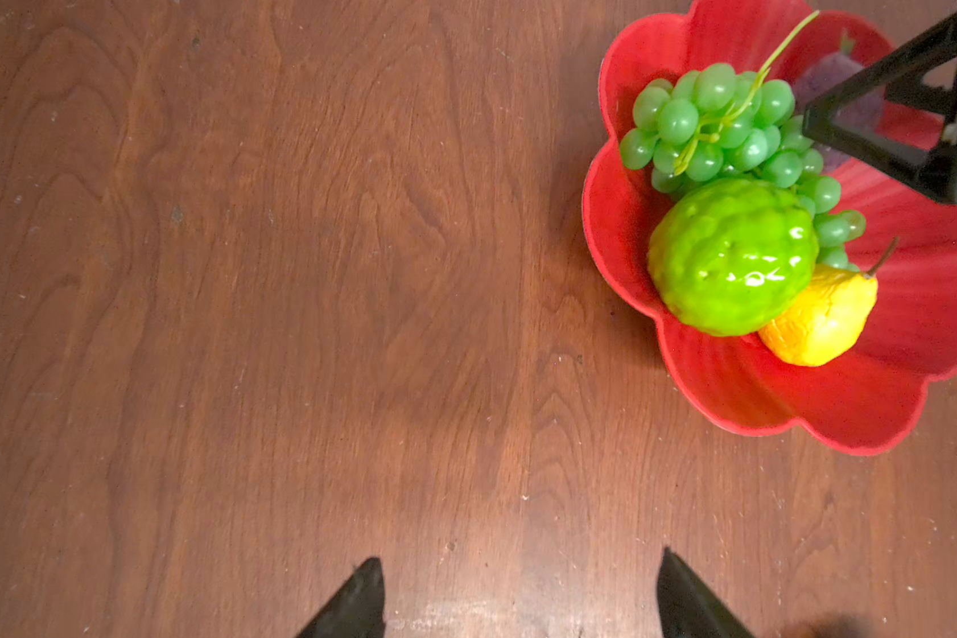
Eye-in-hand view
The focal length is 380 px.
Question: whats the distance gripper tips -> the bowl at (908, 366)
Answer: Approx. 0.253 m.

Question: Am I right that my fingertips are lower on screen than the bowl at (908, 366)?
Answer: Yes.

